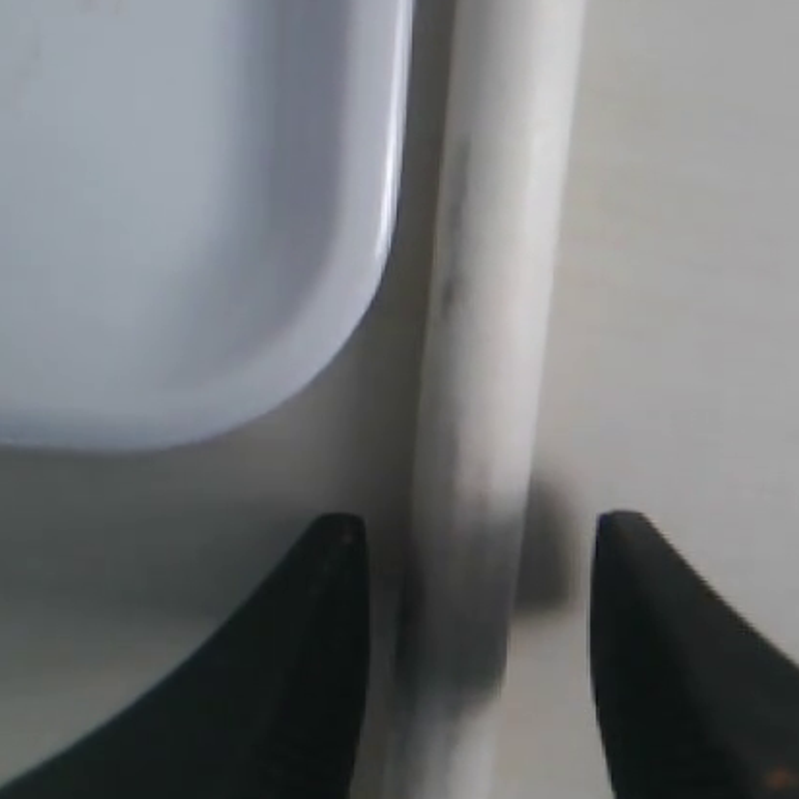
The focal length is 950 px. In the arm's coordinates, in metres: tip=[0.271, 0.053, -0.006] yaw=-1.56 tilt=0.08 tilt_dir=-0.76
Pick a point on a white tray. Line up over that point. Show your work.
White tray: pixel (130, 97)
Where the gripper would land: (485, 590)
Error right in the image ≈ -0.041 m
Error up in the image ≈ 0.058 m
Image right, in the arm's axes = (cos(yaw), sin(yaw)) = (cos(-1.56), sin(-1.56)) = (0.011, -1.000)
Image up, in the arm's axes = (-sin(yaw), cos(yaw)) = (1.000, 0.011)
Move = error right × image right + error up × image up = -0.041 × (0.011, -1.000) + 0.058 × (1.000, 0.011) = (0.058, 0.042) m
New position = tip + move = (0.271, 0.053) + (0.058, 0.042) = (0.329, 0.095) m
Distance to move = √(0.058² + 0.042²) = 0.072 m
Lined up to begin with (within 0.02 m)? 0.072 ≥ 0.02, so no
